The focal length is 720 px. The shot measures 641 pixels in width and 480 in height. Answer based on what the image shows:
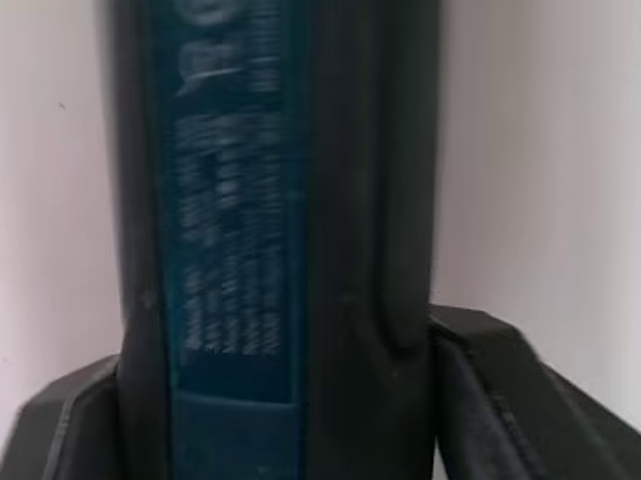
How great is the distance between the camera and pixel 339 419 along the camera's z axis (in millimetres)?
71

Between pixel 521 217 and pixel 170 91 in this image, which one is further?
pixel 521 217

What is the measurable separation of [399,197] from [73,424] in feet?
0.135

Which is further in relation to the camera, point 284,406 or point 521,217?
point 521,217

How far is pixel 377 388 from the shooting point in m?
0.073

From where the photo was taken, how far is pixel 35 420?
0.236 feet

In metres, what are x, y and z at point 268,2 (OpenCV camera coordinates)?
(-0.005, -0.021, 0.064)

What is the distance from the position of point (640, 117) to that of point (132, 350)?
0.224 ft

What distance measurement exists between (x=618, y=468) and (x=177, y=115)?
51mm

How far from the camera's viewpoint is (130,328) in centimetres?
7.5

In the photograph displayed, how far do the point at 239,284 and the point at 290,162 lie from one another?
0.012m

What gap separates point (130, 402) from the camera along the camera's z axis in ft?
0.249

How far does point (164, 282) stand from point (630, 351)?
6.4 centimetres

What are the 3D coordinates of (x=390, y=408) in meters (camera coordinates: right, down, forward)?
(0.007, 0.018, 0.074)

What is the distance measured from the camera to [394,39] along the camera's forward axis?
0.229 ft

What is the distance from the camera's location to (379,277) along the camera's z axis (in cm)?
7.1

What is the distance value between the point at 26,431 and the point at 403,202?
46 millimetres

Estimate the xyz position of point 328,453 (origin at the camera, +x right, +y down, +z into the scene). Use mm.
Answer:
(1, 22, 71)

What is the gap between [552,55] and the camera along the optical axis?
94 mm

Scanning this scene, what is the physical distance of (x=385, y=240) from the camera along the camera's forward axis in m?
0.072
